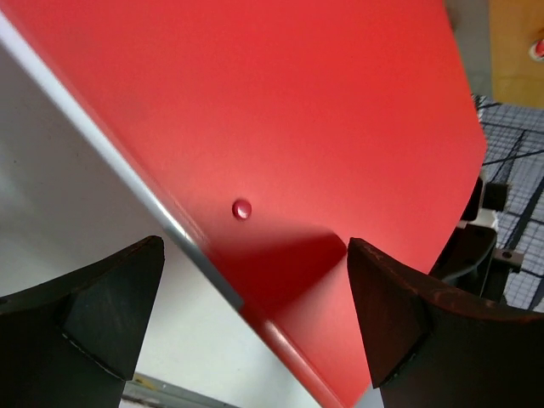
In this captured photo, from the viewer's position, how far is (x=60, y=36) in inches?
3.40

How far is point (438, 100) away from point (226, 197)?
17.1cm

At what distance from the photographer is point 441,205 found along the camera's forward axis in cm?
21.7

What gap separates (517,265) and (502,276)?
0.013 m

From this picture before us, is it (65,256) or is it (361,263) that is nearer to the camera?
(361,263)

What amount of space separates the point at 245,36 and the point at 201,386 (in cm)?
31.5

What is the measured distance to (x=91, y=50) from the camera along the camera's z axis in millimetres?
91

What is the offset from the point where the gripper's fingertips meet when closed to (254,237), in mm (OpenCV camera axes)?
(1, -6, -27)

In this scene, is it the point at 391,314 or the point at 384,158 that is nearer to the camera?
the point at 391,314

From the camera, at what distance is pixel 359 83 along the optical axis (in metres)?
0.162

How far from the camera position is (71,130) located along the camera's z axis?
0.539ft

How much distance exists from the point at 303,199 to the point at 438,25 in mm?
168

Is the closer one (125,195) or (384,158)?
(384,158)

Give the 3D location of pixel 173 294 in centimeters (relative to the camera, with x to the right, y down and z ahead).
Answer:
(-7.0, 6.6, 25.3)

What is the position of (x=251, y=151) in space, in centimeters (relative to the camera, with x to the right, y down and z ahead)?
(-0.5, -2.0, 12.3)

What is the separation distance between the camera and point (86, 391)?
89mm

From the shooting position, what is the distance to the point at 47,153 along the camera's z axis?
160 mm

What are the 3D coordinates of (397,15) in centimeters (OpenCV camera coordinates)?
(7.4, -10.7, 18.5)

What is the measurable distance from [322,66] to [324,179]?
0.163ft

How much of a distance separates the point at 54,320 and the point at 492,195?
0.311 m

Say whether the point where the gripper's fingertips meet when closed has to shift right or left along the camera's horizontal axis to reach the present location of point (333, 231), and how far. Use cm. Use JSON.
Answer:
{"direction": "right", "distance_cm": 3.6}

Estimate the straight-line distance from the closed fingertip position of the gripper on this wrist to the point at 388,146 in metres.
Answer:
0.090

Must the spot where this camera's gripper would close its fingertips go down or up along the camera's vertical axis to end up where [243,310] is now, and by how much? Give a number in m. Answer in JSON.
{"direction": "down", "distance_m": 0.020}

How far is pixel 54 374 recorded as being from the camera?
75mm

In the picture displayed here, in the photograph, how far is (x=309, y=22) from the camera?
142 mm

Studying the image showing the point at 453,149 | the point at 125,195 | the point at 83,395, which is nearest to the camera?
the point at 83,395

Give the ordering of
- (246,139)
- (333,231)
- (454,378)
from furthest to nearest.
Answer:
(333,231) > (246,139) > (454,378)
